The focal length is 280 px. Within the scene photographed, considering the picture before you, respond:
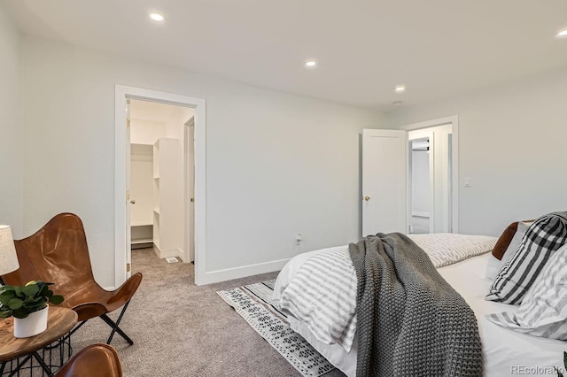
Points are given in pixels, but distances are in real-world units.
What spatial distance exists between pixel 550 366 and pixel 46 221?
11.4 ft

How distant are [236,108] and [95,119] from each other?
1507 mm

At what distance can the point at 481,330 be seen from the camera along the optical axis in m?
1.10

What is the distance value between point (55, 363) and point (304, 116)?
11.9 feet

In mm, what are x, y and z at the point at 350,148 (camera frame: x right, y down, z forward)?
(1100, -663, 4547)

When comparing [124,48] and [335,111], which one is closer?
[124,48]

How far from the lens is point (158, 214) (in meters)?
4.75

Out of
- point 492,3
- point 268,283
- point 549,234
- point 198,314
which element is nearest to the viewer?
point 549,234

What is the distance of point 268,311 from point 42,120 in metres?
2.70

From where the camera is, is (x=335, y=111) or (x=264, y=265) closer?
(x=264, y=265)

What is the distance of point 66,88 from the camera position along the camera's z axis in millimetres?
2615

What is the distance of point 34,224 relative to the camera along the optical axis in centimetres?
250

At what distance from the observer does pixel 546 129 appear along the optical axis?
3158 mm

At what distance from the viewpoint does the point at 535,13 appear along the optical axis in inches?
82.4

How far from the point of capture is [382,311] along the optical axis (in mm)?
1327

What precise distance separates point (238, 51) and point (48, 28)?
1598 millimetres

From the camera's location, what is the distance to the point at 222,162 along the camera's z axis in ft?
11.1

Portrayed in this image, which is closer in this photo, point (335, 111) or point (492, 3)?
point (492, 3)

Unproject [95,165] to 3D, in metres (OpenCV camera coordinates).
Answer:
(-1.87, -0.22, 2.74)

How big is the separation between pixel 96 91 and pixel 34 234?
146 centimetres

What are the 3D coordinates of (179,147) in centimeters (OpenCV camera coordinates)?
(-172, -68, 458)

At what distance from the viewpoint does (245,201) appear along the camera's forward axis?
11.7 ft

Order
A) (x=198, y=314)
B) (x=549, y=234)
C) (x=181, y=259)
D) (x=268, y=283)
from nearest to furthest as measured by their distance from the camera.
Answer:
(x=549, y=234) < (x=198, y=314) < (x=268, y=283) < (x=181, y=259)
